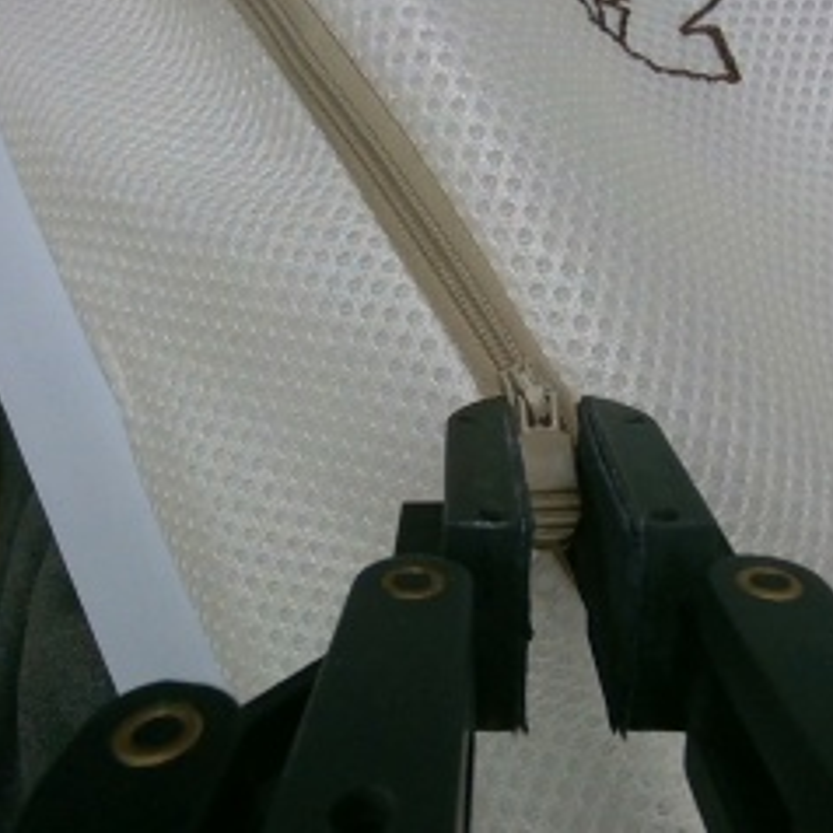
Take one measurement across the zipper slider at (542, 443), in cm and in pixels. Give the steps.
Real size ≈ 2.5 cm
Edges: (527, 364), (563, 546)
Apparent size = √((563 − 527)² + (546 − 364)²) = 186 px
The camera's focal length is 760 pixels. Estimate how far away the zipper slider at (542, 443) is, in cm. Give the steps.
Distance from the camera = focal length × real size ÷ apparent size = 760 × 2.5 ÷ 186 = 10.2 cm
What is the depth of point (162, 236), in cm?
13.9
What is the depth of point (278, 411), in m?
0.12
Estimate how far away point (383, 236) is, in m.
0.12
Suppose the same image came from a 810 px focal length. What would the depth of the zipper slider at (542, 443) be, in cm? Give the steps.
Distance from the camera = focal length × real size ÷ apparent size = 810 × 2.5 ÷ 186 = 10.9 cm
